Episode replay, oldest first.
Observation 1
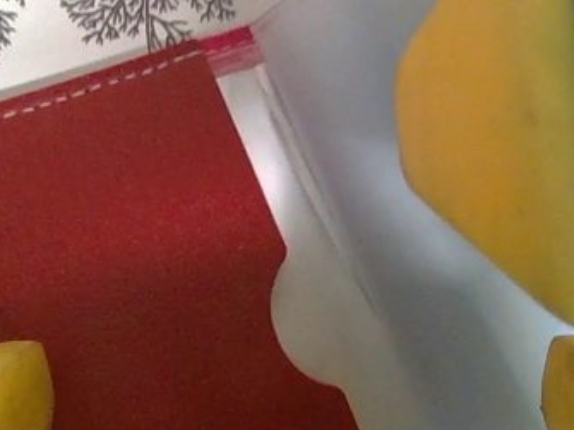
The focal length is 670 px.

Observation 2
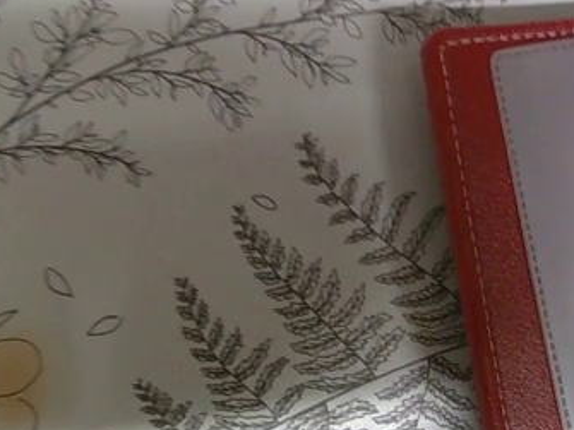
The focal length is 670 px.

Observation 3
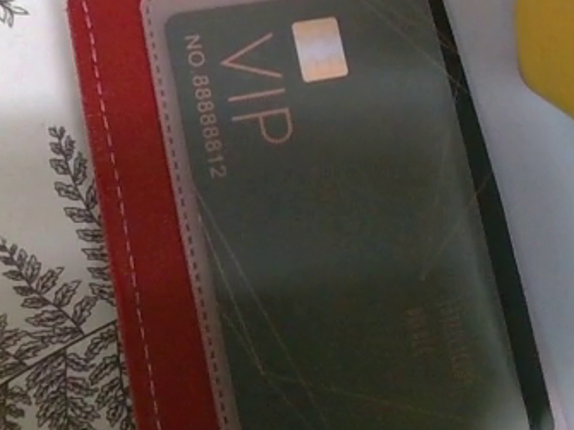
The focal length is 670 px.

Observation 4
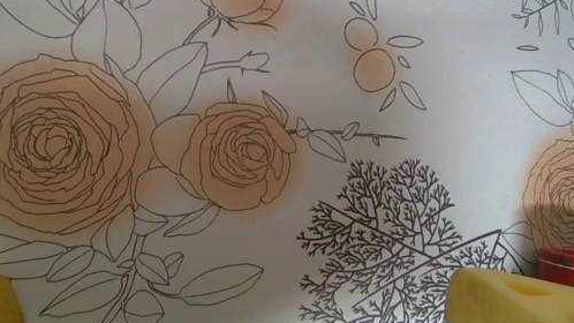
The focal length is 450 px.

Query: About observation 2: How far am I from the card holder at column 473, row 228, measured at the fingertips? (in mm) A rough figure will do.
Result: 53 mm
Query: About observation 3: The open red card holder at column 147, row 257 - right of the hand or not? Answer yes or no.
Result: no
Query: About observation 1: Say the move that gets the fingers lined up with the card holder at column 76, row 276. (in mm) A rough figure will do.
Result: left 36 mm / up 3 mm
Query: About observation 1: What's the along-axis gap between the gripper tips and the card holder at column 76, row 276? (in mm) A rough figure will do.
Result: 17 mm
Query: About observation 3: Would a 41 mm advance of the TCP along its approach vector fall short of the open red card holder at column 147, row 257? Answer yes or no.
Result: no
